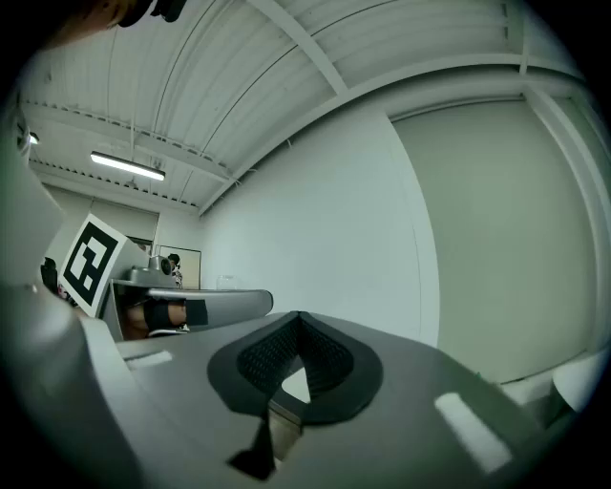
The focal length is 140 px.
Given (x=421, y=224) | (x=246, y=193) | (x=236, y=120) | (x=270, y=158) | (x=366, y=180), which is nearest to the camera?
(x=421, y=224)

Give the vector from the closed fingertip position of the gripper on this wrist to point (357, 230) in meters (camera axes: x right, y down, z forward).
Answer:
(0.334, -0.126, 0.769)

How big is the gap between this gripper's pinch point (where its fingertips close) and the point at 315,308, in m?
0.95

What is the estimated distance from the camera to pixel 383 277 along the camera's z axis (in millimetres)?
735

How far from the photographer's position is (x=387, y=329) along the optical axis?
66.2cm

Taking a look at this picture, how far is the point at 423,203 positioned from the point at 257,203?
64.05 inches

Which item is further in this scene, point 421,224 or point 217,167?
point 217,167

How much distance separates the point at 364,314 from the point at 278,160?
5.726 ft

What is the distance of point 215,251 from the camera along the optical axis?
7.766ft

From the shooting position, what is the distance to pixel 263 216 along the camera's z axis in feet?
5.03

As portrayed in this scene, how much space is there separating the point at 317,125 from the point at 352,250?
1.35 m

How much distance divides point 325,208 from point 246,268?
1.13 m

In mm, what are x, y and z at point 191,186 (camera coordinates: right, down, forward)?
(-2293, -1117, 2350)

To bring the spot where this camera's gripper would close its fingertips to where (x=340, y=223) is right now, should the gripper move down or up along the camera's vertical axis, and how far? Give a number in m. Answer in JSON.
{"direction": "up", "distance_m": 0.184}

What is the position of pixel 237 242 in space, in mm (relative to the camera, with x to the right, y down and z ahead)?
(-924, -2, 1843)

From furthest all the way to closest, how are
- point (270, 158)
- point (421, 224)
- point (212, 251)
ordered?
1. point (212, 251)
2. point (270, 158)
3. point (421, 224)

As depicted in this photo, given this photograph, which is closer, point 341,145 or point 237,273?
point 341,145

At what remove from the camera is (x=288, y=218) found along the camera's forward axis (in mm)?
1279

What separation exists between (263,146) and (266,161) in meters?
0.29

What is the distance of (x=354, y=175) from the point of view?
0.94 metres

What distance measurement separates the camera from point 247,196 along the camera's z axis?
188.2 cm

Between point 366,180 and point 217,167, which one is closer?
point 366,180

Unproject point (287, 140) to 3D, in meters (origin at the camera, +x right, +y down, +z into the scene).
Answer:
(-0.201, -1.154, 1.439)

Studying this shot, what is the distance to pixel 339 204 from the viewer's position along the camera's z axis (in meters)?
0.98

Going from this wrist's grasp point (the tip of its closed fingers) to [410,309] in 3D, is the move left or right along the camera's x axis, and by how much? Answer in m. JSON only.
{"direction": "right", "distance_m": 0.555}

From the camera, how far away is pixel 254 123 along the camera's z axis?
1324mm

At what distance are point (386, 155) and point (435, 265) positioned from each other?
2.455 ft
